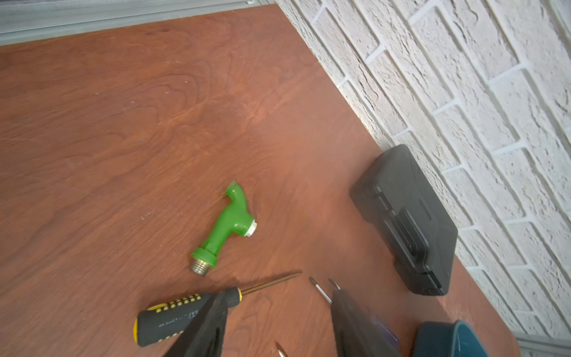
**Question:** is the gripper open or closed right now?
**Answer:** Open

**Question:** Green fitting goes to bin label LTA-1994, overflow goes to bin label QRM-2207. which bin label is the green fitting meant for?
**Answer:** LTA-1994

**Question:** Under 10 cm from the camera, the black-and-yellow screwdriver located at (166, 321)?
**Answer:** No.

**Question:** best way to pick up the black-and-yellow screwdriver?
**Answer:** Grip it around the handle

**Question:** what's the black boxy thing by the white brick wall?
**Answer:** It's a black hard case with a handle.

